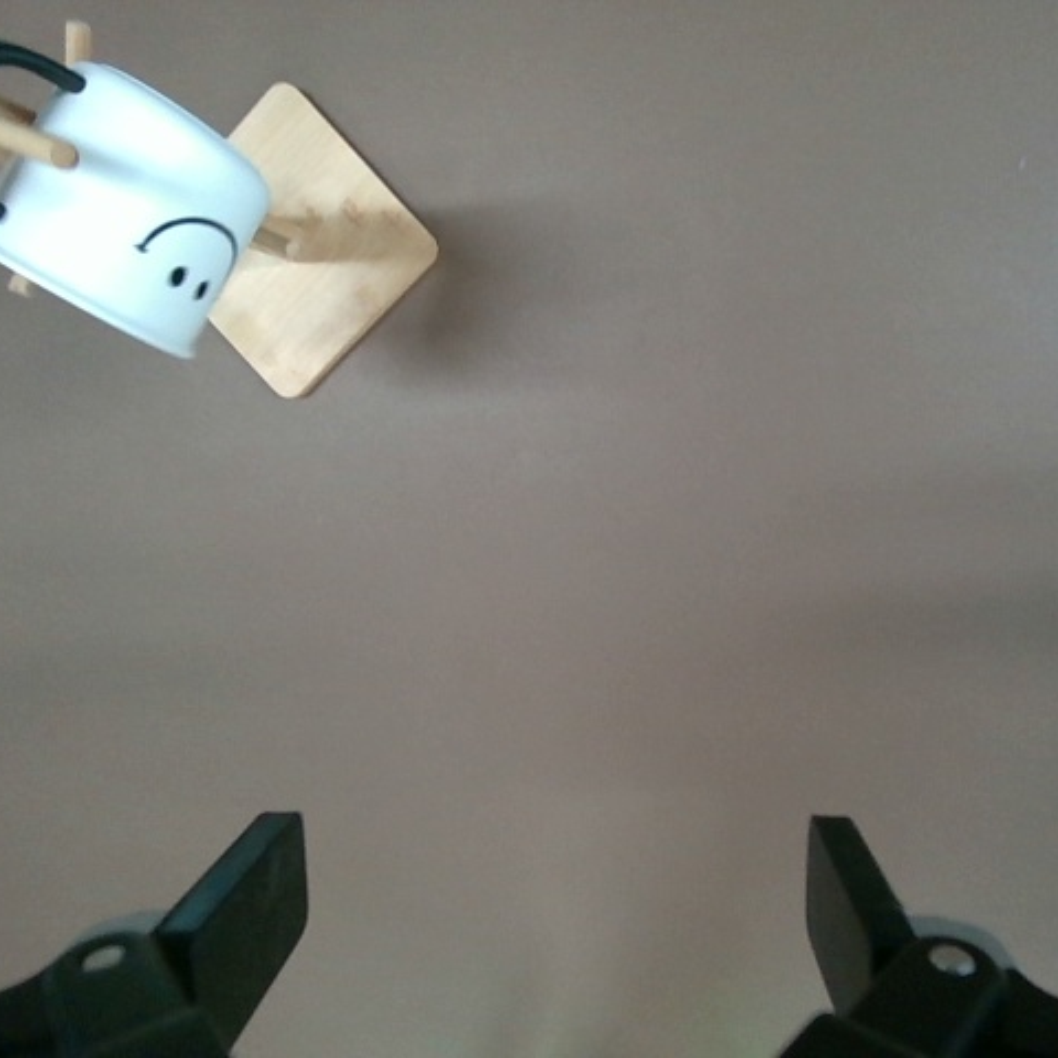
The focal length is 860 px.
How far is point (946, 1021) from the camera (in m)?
0.094
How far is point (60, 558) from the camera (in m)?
0.671
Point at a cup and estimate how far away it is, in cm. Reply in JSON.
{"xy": [135, 232], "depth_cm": 33.0}
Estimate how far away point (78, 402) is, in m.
0.650
